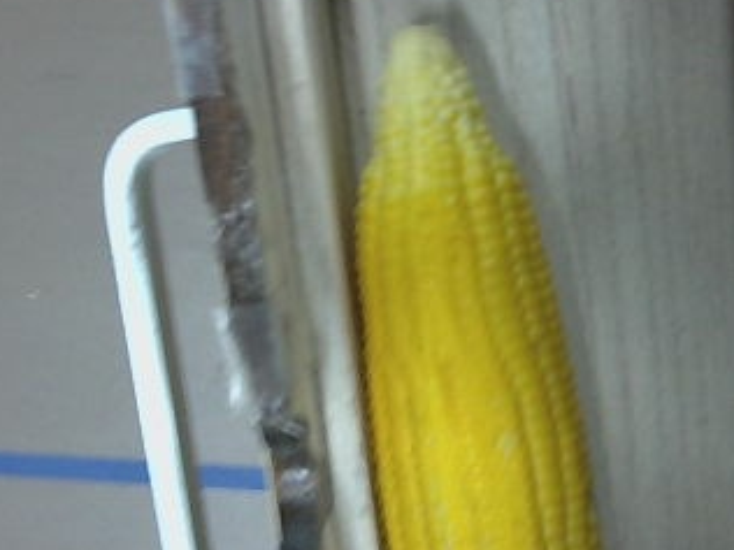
Of the spot at (523, 161) and the spot at (133, 520), the lower depth value goes to the spot at (523, 161).
The estimated distance from the spot at (340, 321) to the spot at (523, 161) is 6.6 cm.
From the viewpoint of this photo, the spot at (396, 365) is 23.8 cm away.
Looking through the camera, the spot at (500, 446) is about 23.3 cm away.
Seen from the camera, the spot at (379, 216) lies at a depth of 23.9 cm.
